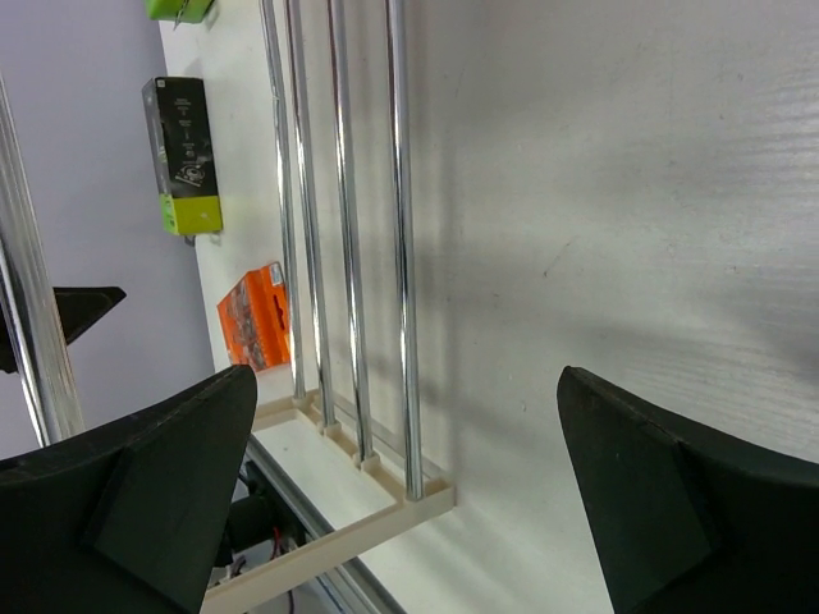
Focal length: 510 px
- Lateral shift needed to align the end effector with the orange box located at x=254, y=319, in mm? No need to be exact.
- 150 mm to the left, more or less.
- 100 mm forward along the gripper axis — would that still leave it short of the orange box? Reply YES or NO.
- YES
